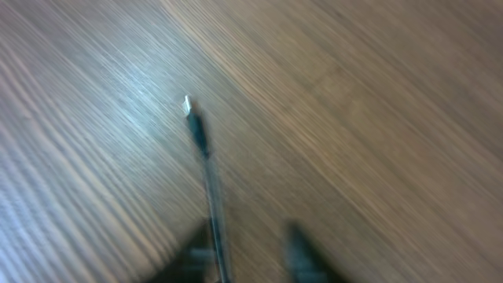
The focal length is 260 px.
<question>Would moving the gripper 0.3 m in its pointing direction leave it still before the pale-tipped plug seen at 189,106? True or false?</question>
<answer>False.</answer>
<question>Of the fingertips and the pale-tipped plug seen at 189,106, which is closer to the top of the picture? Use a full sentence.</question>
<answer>The pale-tipped plug seen at 189,106 is nearer the top of the picture than the fingertips.</answer>
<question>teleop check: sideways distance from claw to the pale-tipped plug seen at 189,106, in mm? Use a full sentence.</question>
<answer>Lining my fingers up with the pale-tipped plug seen at 189,106 takes a sideways move of 53 mm left.</answer>
